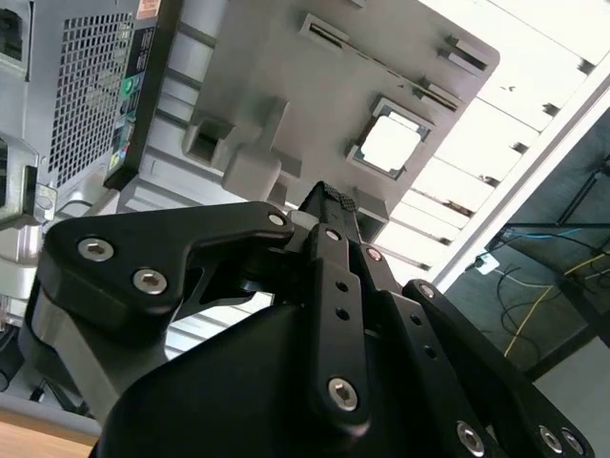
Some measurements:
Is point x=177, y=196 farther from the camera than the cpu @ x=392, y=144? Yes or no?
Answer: Yes
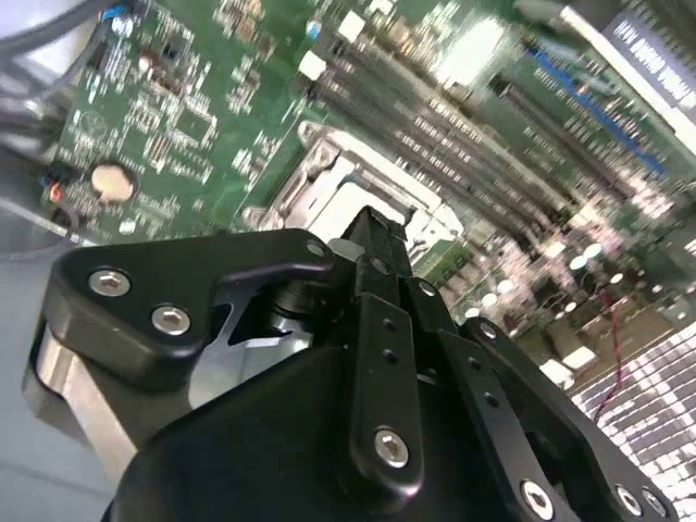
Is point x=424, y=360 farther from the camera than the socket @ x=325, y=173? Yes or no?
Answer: No
